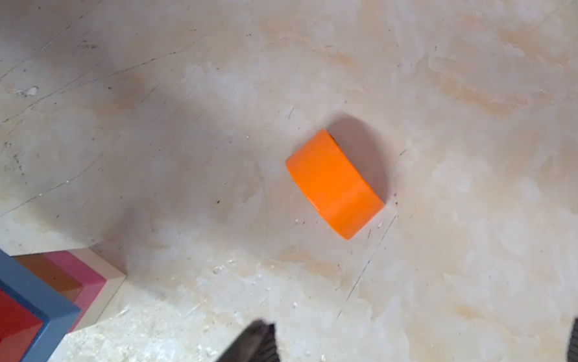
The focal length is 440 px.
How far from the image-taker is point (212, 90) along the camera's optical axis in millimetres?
328

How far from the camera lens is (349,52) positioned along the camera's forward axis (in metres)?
0.306

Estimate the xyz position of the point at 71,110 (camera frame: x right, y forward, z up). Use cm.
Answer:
(-14.1, 34.9, 4.8)

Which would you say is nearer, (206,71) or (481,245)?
(481,245)

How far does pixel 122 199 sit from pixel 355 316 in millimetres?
169

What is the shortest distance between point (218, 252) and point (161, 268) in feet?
0.119

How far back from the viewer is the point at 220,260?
0.316 meters

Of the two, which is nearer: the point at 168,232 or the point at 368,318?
the point at 368,318

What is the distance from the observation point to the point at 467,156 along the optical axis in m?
0.281

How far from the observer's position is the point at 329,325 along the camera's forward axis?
0.296 metres

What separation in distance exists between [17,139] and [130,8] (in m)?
0.108

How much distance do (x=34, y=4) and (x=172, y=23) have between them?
0.099m

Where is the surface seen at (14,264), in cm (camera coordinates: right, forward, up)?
(-12.5, 26.8, -3.4)

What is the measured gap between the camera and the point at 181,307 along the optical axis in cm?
31.9

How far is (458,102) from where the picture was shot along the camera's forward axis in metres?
0.285

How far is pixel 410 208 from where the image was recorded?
0.288 m

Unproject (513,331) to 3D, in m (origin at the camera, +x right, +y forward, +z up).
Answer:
(0.142, 0.267, -0.091)

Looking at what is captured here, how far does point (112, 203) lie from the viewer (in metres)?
0.336

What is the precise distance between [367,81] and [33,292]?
205mm

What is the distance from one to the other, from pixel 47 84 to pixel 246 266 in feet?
0.600
